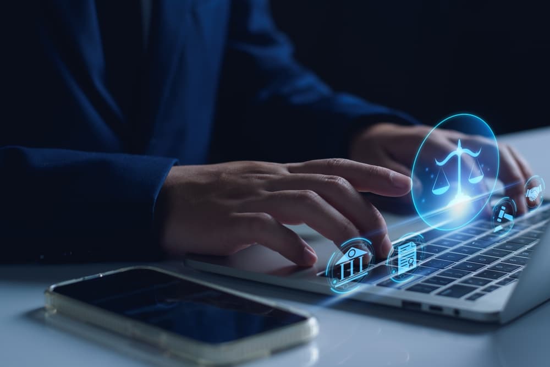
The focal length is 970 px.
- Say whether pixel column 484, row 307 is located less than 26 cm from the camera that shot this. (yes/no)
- no
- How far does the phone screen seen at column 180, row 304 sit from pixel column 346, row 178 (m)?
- Straight line: 0.18 m.
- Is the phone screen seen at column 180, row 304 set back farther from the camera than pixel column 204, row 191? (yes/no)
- no
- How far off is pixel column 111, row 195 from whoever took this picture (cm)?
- The depth is 70 cm.
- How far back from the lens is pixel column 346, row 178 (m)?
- About 0.68 m from the camera.
